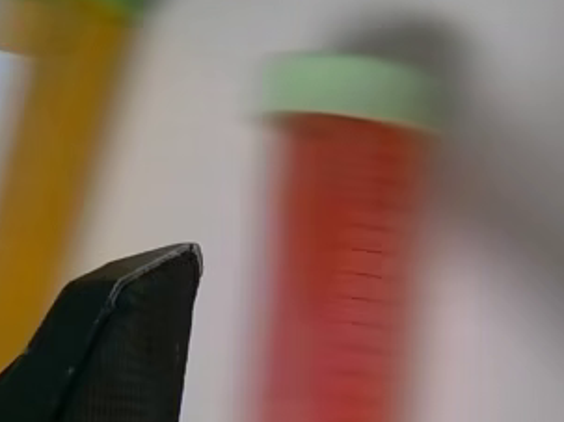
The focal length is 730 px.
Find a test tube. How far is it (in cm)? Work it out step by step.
Location: (354, 116)
Edges: (270, 302), (408, 312)
Span in the image = sqrt((408 - 270)^2 + (312 - 302)^2) = 138 px
Physical span: about 2.7 cm
Depth = focal length * physical span / span in the image = 730 * 2.7 / 138 = 14.3 cm
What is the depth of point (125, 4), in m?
0.168
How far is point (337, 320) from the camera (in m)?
0.139
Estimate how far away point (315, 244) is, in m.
0.140
